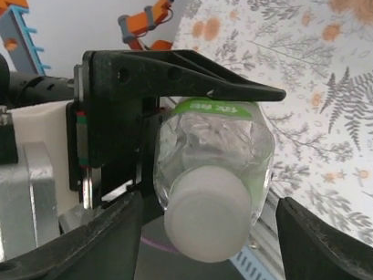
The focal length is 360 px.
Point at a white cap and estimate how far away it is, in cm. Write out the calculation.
Position in the image: (204, 216)
Endpoints: (195, 259), (225, 168)
Size in the image = √((225 - 195)² + (259 - 168)²) = 96 px
Physical size ≈ 3.5 cm
Distance from the camera = focal length × physical size / size in the image = 360 × 3.5 / 96 = 13.1 cm
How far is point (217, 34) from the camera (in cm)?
59.3
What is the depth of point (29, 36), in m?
0.613
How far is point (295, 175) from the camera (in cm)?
45.7
